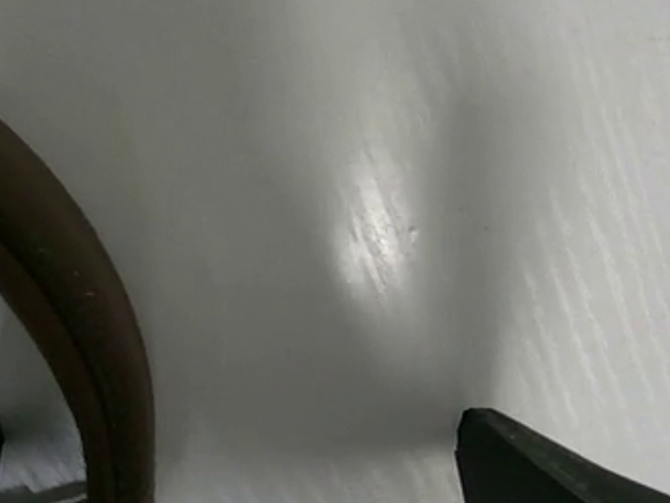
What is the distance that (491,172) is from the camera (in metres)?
0.14

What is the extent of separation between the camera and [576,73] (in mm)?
142

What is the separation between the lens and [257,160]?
139mm

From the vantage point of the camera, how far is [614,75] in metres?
0.14

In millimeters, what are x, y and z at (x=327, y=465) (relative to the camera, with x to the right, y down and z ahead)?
(-1, 42, 155)

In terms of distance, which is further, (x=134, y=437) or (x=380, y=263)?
(x=380, y=263)

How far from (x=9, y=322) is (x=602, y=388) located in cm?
11.3

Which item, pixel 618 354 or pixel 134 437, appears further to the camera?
pixel 618 354

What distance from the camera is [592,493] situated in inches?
3.97

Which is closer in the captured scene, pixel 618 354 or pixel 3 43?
pixel 3 43

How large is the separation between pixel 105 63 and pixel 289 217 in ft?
0.13

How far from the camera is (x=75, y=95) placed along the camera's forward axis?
0.433ft

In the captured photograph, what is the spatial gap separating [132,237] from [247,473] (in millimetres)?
52

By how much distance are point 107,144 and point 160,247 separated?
0.79 inches

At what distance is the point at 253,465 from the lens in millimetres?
153

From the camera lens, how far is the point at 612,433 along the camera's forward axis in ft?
0.53

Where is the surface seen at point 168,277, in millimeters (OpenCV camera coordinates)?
(-30, 5, 142)

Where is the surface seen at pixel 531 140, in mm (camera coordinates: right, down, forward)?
(34, -19, 144)

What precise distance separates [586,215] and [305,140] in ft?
0.17

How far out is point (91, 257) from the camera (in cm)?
12.4
